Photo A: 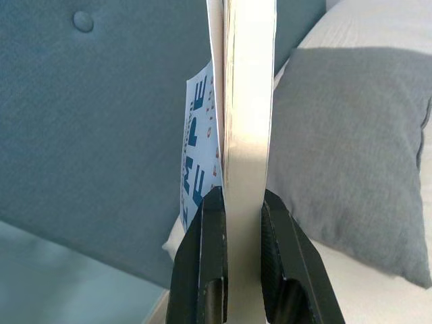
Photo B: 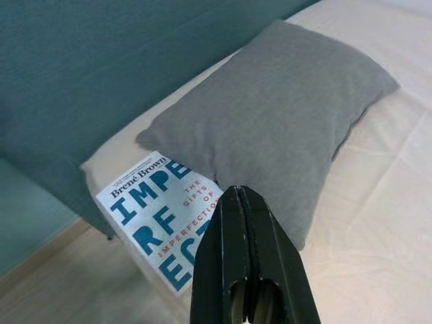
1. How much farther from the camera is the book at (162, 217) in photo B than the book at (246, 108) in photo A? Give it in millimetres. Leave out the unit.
312
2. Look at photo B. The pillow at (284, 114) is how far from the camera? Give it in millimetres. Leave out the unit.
360
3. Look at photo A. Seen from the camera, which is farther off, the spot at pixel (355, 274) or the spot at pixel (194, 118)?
spot at pixel (355, 274)
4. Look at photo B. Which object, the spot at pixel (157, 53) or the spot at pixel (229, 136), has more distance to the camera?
spot at pixel (157, 53)
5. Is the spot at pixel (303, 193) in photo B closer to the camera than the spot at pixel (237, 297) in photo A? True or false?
false
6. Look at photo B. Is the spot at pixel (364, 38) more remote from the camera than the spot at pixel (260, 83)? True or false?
true
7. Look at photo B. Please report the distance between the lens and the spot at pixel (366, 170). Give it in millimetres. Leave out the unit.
413
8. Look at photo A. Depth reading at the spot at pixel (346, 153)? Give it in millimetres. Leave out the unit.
361
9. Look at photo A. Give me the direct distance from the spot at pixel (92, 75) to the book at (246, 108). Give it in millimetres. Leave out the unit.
325
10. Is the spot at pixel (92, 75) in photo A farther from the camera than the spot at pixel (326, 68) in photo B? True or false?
false
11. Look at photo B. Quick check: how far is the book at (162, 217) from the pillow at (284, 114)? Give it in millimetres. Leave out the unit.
221
